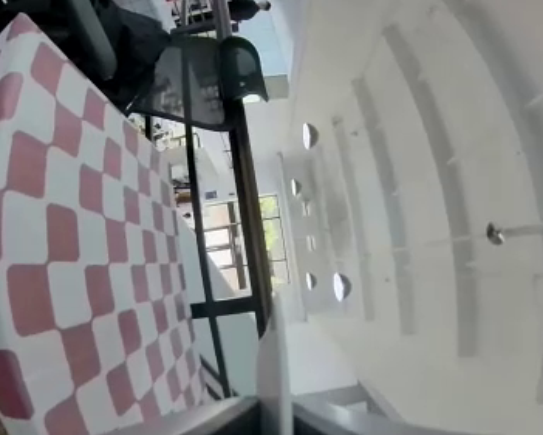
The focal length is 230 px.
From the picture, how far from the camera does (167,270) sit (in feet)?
2.036

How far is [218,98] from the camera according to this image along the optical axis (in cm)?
82.7

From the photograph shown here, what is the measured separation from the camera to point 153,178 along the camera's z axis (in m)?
0.649

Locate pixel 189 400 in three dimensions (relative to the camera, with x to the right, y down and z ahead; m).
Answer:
(-0.237, 0.511, 0.507)

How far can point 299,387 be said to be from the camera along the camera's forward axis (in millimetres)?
3004

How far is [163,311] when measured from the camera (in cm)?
52.7

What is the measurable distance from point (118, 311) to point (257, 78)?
88.8cm

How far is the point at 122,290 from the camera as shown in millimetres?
390

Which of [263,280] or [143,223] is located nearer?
[143,223]

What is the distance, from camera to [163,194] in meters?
0.700

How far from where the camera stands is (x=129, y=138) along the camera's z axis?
1.748ft

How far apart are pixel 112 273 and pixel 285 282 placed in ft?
20.189

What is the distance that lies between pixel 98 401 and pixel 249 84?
0.985 m

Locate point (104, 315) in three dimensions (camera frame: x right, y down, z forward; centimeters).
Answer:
(-28.6, 15.1, 31.7)

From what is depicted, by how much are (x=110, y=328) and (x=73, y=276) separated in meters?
0.117

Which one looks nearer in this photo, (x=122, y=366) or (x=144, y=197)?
(x=122, y=366)

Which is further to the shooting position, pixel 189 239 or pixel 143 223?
pixel 189 239
